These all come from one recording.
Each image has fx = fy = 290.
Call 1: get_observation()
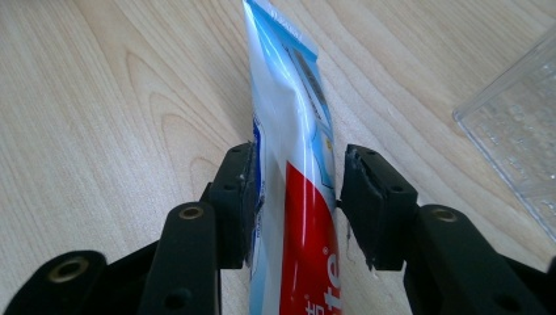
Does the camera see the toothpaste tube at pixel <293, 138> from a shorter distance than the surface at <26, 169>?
yes
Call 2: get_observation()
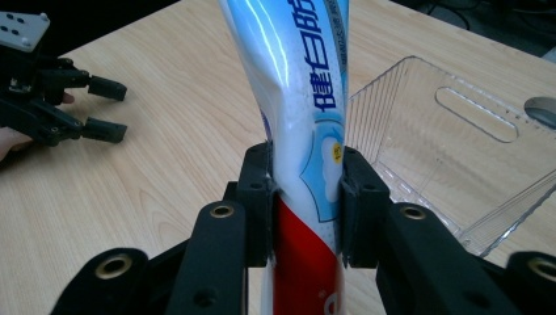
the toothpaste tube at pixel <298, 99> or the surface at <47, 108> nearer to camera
Between the toothpaste tube at pixel <298, 99> and the surface at <47, 108>, the one closer to the camera is the toothpaste tube at pixel <298, 99>.
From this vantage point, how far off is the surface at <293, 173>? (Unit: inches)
Measured from the camera, the surface at <293, 173> is 3.3 inches away.
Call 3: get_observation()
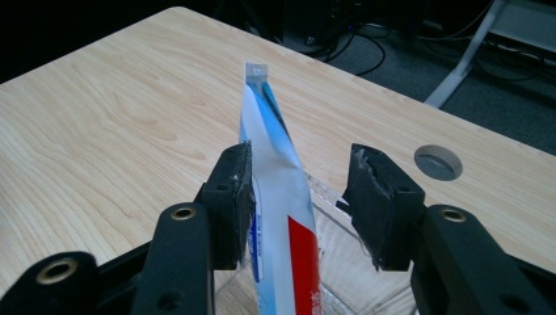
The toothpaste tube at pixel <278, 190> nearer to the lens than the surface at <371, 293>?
yes
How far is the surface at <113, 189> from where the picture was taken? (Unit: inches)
The distance between the camera and the surface at <113, 189> comes out to 11.6 inches.
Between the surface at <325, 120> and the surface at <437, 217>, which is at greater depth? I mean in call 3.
Of the surface at <325, 120> and the surface at <437, 217>, the camera is farther from the surface at <325, 120>.
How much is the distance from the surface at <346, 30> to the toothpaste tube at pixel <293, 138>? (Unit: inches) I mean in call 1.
The toothpaste tube at pixel <293, 138> lies at a distance from the surface at <346, 30> of about 4.2 inches.
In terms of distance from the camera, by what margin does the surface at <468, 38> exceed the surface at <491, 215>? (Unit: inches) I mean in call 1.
The additional distance from the camera to the surface at <468, 38>, beyond the surface at <491, 215>, is 1.0 inches.
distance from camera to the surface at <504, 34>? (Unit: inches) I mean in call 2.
The distance from the camera to the surface at <504, 34> is 55.0 inches.
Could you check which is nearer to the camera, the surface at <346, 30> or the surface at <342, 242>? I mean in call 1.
In the depth comparison of the surface at <346, 30> and the surface at <342, 242>, the closer one is the surface at <342, 242>.
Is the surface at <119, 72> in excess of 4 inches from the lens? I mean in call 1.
yes
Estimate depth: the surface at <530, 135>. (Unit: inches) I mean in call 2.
The camera depth at the surface at <530, 135> is 6.2 inches.
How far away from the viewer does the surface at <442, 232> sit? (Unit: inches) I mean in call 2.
The picture puts the surface at <442, 232> at a depth of 2.6 inches.
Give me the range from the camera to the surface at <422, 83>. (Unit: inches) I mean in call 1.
The surface at <422, 83> lies at roughly 6.0 inches from the camera.
